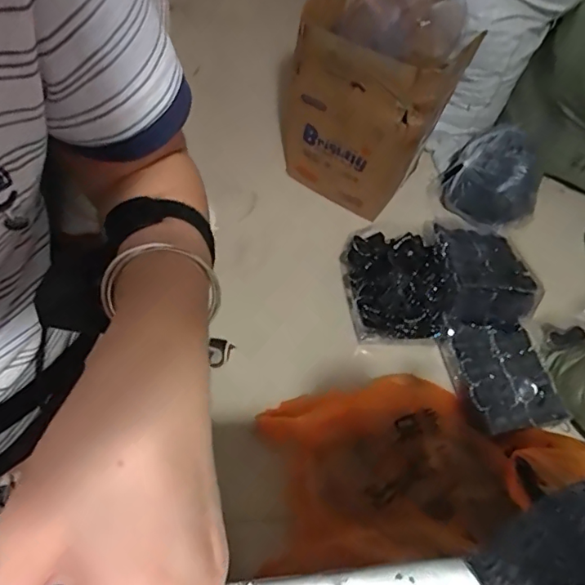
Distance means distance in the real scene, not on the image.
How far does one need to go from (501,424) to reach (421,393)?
0.562 ft

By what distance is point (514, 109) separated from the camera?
1.39 m

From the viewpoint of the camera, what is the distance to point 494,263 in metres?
1.15

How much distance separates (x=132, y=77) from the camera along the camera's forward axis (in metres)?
0.26

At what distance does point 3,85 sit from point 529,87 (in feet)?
4.64

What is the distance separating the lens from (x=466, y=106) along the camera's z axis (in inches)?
52.27

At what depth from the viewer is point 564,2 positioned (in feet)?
3.78

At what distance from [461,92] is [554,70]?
0.23 m

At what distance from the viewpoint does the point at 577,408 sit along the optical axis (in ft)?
3.48

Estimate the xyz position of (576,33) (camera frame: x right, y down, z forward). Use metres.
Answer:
(0.682, -0.621, 1.203)

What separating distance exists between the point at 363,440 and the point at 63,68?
2.850 ft

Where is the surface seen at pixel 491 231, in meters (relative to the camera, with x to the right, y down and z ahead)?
(0.498, -0.152, 1.253)

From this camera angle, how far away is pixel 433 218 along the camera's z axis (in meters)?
1.32

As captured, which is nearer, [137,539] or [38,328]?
[137,539]

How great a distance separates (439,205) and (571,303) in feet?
1.37

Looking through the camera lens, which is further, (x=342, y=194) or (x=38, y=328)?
(x=342, y=194)

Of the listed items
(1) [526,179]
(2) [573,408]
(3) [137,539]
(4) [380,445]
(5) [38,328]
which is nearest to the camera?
(3) [137,539]

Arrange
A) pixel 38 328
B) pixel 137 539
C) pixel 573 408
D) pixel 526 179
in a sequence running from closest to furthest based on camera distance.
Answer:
pixel 137 539
pixel 38 328
pixel 573 408
pixel 526 179

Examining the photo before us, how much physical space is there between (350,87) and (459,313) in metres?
0.55

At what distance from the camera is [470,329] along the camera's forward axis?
1.10 metres

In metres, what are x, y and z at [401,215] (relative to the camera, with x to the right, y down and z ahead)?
(0.288, -0.204, 1.322)

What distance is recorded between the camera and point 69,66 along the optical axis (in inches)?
9.16

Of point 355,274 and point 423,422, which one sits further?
point 355,274
